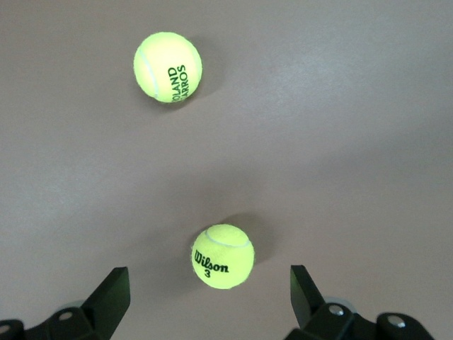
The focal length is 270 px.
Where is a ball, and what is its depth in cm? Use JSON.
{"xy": [167, 60], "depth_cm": 24.9}
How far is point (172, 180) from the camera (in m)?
0.325
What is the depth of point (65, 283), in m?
0.344
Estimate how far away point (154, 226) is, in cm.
33.2
